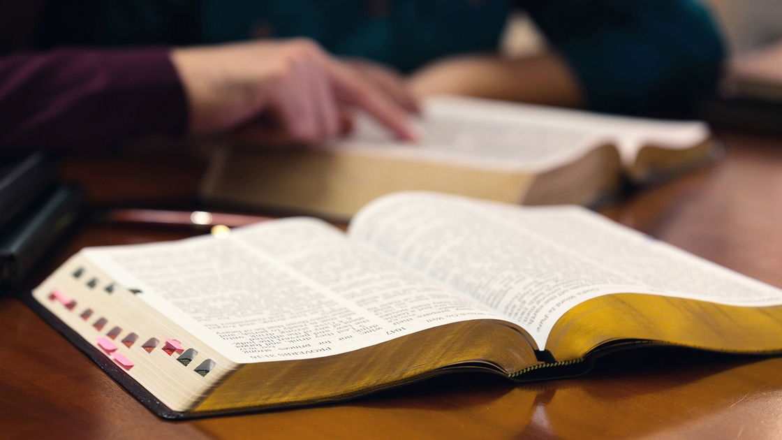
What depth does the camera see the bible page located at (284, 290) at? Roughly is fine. 42 cm or so.
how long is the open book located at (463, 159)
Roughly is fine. 28 cm or so.
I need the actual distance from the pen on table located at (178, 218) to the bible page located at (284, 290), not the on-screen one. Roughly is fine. Estimated: 12 cm.
